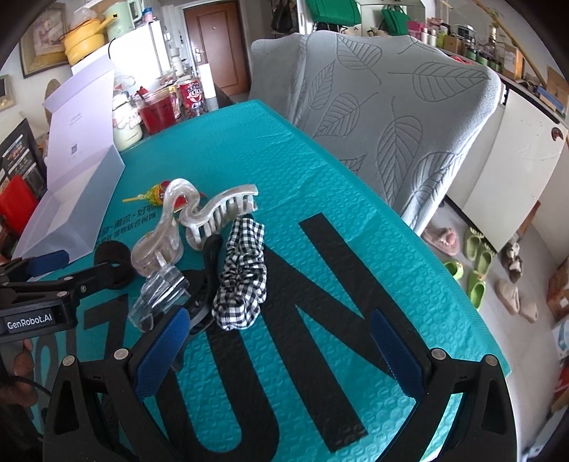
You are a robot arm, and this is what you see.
What is the distance between point (368, 239) and point (232, 298), measured point to point (cm)? 11.7
Has point (424, 109) got more than 40 centimeters of space between it and the camera? Answer yes or no. No
What depth does the camera see point (227, 362) at (cm)? 12.9
